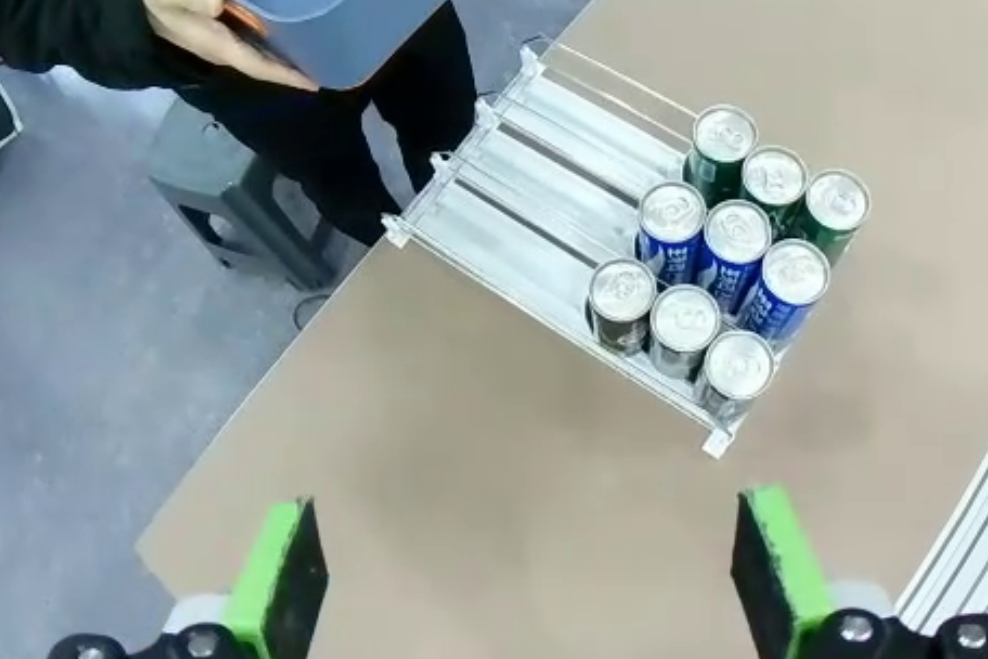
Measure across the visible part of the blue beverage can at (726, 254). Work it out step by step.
Physical size ≈ 4.4 cm
Opposite edges: (703, 244), (757, 267)
Size in the image = √((757 − 703)² + (267 − 244)²) = 59 px
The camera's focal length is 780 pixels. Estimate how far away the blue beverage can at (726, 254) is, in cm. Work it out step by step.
Depth = focal length × physical size ÷ size in the image = 780 × 4.4 ÷ 59 = 58.2 cm
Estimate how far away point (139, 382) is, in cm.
171.9
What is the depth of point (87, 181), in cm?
194.7
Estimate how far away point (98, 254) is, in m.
1.858
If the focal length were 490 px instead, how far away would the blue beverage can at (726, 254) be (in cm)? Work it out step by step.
Depth = focal length × physical size ÷ size in the image = 490 × 4.4 ÷ 59 = 36.5 cm
